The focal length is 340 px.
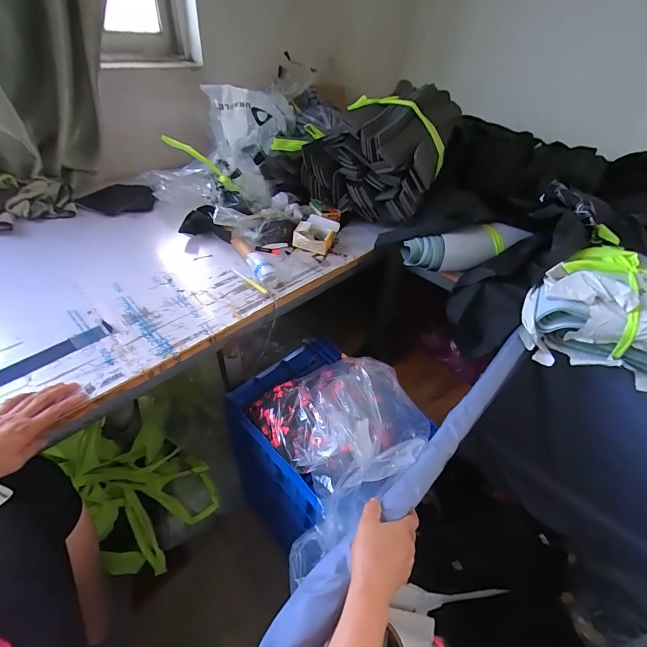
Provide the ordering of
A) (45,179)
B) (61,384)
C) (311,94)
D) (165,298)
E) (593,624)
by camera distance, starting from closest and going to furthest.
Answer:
(61,384) → (165,298) → (593,624) → (45,179) → (311,94)

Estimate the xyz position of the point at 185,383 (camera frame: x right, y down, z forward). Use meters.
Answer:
(-0.383, 0.166, 0.937)

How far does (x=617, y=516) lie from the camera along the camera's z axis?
882 millimetres

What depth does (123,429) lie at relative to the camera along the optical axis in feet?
2.908

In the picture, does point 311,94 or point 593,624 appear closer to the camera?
point 593,624

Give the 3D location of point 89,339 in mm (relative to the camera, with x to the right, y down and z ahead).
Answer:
(-439, 30, 635)

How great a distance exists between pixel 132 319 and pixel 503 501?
3.782 ft

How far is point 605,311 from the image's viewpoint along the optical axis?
64.5cm

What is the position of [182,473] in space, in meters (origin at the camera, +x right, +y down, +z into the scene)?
(-0.386, 0.413, 0.927)

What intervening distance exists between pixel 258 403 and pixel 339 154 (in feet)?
2.371

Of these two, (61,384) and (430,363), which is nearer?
(61,384)

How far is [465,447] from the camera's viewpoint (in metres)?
1.110

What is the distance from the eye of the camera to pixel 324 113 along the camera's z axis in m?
1.330

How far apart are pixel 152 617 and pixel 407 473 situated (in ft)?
2.902

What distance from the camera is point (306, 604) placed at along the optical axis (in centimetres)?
38.7

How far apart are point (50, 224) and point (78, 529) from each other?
0.777 metres

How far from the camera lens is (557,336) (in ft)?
2.315

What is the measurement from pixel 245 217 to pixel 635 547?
4.346ft

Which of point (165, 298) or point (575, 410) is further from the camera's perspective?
point (575, 410)

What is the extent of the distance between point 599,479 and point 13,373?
1.352 m

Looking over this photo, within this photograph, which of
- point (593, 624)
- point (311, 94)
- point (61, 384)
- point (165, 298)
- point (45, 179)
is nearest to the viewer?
point (61, 384)

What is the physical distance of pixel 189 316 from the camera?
69.9cm

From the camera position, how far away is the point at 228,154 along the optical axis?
0.988 m
